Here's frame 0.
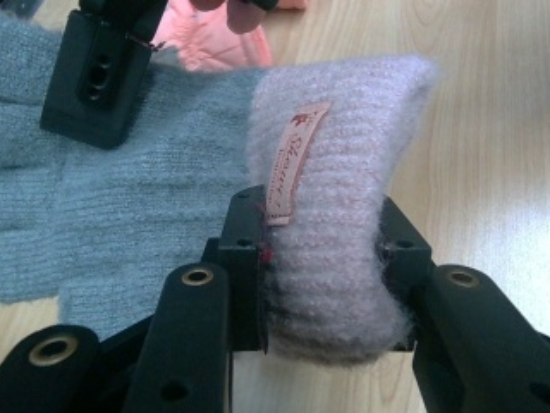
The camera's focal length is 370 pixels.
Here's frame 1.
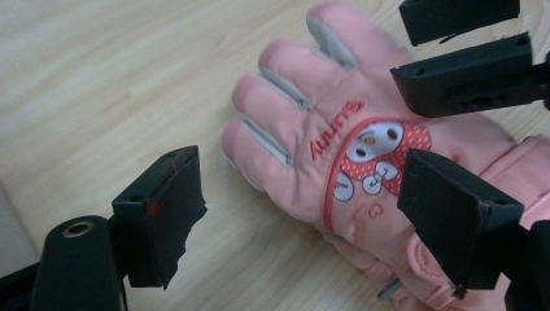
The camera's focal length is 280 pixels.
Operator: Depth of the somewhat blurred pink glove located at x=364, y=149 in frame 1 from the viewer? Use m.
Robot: 0.123 m from the camera.
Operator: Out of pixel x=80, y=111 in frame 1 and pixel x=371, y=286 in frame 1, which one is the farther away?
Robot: Pixel x=80, y=111 in frame 1 sits farther back.
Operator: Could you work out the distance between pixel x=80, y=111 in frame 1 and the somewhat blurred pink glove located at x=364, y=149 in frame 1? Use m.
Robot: It's about 0.219 m.
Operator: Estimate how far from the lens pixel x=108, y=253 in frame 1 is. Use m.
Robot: About 0.057 m.
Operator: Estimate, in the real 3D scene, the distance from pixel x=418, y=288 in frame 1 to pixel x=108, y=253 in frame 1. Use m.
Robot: Around 0.120 m.
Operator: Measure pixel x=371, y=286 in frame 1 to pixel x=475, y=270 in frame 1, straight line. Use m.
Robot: It's about 0.118 m.
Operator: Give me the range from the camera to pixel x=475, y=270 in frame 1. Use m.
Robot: Around 0.066 m.
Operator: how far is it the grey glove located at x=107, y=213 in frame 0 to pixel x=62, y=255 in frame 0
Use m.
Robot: ~0.020 m
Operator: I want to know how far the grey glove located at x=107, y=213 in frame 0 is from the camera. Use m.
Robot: Close to 0.110 m.
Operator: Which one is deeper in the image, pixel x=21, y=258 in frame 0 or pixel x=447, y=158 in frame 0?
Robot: pixel x=447, y=158 in frame 0
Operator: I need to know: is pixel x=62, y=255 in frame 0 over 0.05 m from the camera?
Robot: yes
